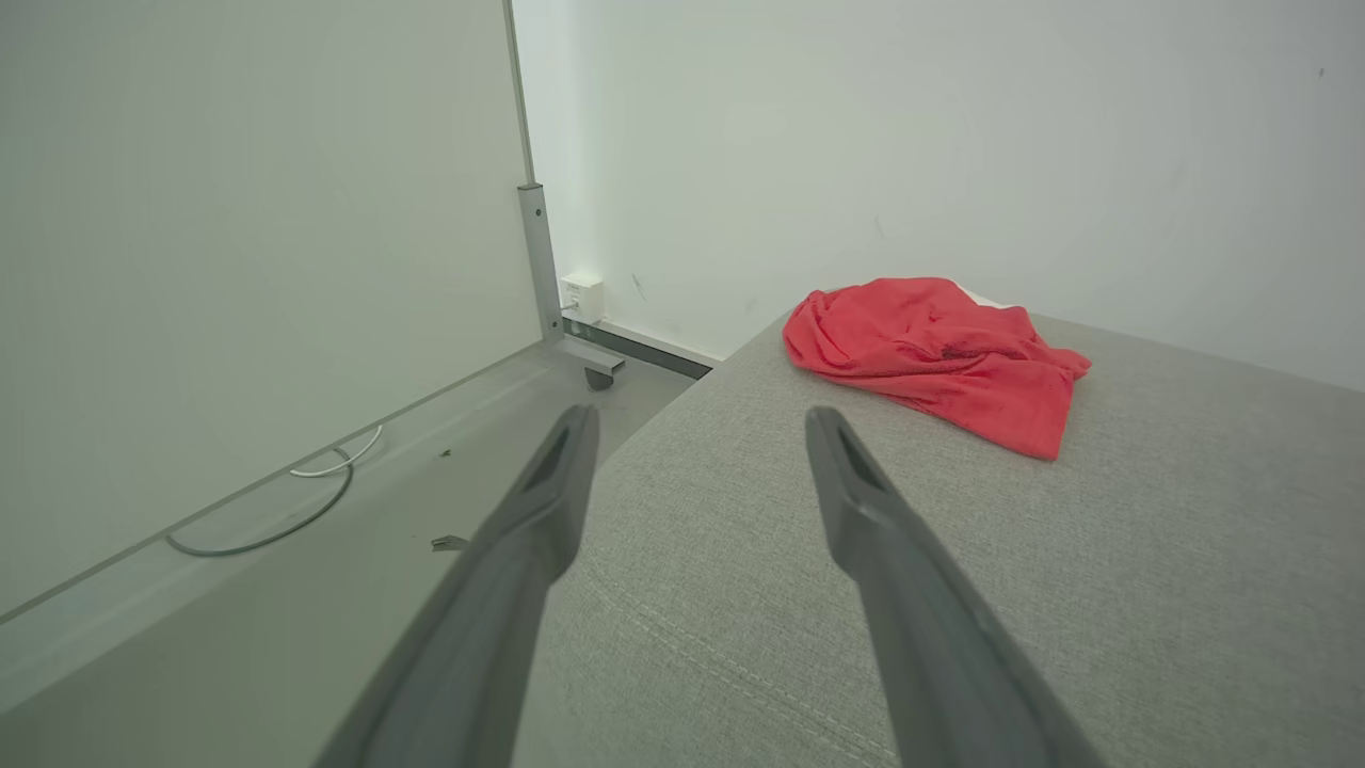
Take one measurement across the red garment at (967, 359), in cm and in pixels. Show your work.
Actual span ≈ 20.9 cm
Endpoints: (806, 299), (1070, 398)
Apparent span = √((1070 - 806)² + (398 - 299)²) = 282 px
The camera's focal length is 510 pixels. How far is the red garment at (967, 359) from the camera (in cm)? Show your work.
Depth = focal length · actual span / apparent span = 510 · 20.9 / 282 = 37.8 cm
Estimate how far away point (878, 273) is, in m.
0.752
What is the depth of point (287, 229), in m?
0.623
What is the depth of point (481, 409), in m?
0.978
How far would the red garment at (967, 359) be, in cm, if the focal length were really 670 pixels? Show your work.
Depth = focal length · actual span / apparent span = 670 · 20.9 / 282 = 49.7 cm
